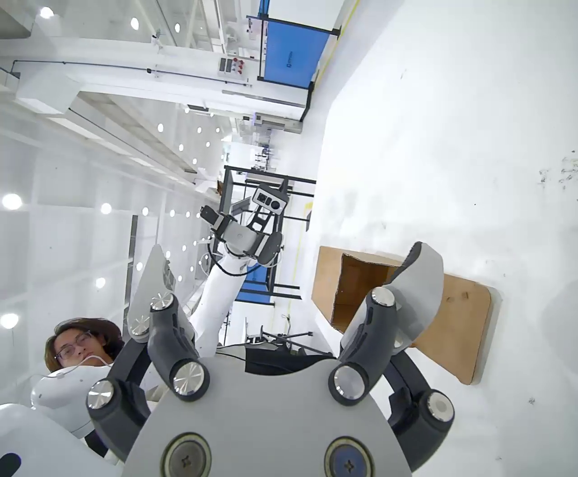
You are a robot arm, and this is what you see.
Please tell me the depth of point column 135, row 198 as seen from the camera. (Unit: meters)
The depth is 4.025 meters.
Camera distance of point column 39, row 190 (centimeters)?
I'd estimate 243.8 centimeters.
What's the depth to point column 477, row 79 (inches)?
Looks like 6.9 inches.
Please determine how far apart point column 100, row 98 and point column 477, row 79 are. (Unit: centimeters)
Estimated: 429.4 centimeters.
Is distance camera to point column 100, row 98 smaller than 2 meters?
No
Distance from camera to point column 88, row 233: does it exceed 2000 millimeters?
Yes
